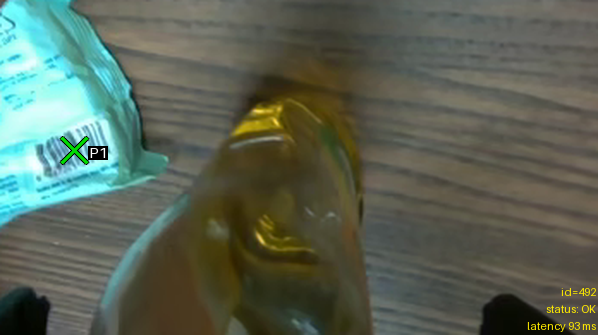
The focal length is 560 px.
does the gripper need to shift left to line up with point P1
yes

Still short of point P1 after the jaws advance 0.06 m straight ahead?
yes

